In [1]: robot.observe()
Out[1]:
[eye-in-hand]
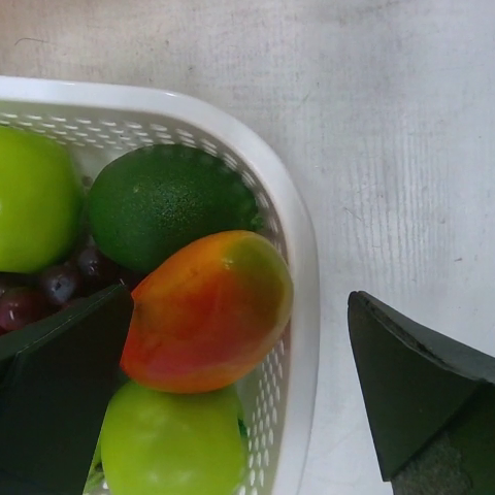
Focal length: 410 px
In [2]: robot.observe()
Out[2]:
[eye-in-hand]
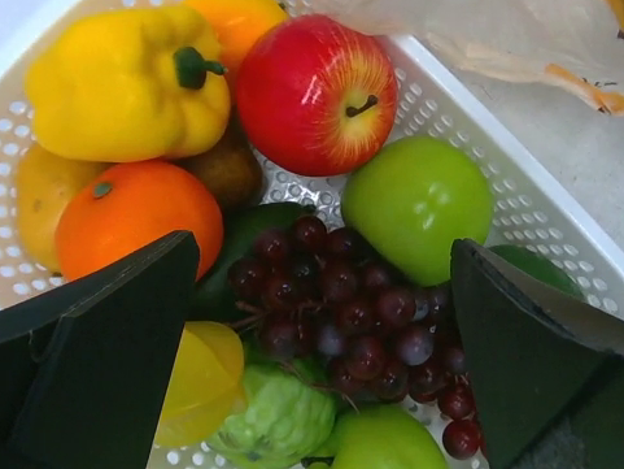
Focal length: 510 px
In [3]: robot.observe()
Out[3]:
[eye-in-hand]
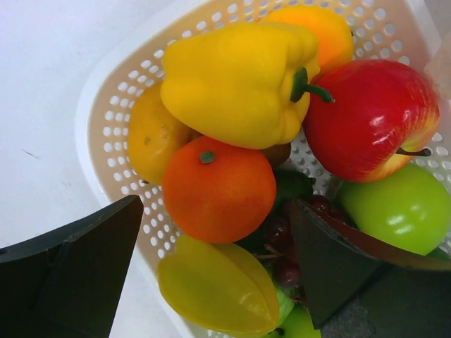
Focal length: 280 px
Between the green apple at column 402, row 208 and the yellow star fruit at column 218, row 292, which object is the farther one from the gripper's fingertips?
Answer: The green apple.
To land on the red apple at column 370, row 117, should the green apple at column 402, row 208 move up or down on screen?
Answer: Up.
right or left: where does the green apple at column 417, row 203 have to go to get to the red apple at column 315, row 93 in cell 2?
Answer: Left.
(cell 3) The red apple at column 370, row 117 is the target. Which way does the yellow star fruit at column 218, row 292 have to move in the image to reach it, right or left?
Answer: Right.
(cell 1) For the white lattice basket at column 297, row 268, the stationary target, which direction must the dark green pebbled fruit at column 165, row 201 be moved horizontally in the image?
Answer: Right.
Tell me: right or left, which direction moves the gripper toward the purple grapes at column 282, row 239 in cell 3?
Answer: Right.
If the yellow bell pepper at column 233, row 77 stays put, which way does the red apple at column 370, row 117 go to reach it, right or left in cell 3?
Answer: Left.
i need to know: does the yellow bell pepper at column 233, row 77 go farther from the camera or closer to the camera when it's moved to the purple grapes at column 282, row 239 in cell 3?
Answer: Farther.
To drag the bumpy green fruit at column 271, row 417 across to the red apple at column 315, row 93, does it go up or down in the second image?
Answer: Up.
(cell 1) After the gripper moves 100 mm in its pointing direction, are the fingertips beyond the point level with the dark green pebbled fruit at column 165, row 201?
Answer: Yes.
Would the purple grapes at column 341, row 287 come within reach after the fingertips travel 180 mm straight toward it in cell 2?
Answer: Yes.
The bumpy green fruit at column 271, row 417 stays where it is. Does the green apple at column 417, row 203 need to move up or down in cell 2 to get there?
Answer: Down.
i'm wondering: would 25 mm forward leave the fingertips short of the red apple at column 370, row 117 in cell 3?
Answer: Yes.
